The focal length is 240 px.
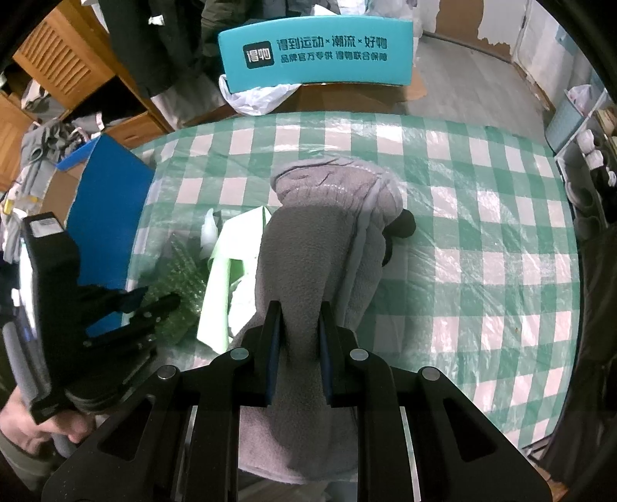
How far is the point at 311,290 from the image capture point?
0.360 ft

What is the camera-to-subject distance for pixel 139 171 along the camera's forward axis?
0.862 ft

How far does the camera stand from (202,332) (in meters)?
0.21

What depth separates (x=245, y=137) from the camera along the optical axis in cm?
27.0

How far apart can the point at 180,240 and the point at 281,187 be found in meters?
0.16

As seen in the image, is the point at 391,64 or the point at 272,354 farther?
the point at 391,64

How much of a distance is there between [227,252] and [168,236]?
3.57 inches

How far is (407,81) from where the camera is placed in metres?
0.32

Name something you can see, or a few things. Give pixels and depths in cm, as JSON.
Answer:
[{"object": "scrubber", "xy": [185, 278], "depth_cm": 21.5}, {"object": "white plastic bag", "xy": [258, 96], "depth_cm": 37.3}, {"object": "grey fleece garment", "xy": [308, 239], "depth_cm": 12.6}, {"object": "green-and-white checked cover", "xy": [482, 231], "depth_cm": 20.1}]

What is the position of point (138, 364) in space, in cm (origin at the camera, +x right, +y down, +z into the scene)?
(-11.1, 8.0, 12.4)

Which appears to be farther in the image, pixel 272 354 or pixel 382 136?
pixel 382 136

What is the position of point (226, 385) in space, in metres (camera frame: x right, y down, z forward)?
(-0.021, 0.040, 0.060)

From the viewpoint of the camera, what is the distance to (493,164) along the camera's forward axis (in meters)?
0.20

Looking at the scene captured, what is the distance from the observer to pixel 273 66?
1.080 feet

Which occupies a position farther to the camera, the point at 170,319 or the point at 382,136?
the point at 382,136

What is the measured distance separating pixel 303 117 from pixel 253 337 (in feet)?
0.84

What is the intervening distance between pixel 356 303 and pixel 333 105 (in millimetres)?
435

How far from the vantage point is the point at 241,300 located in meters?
0.22
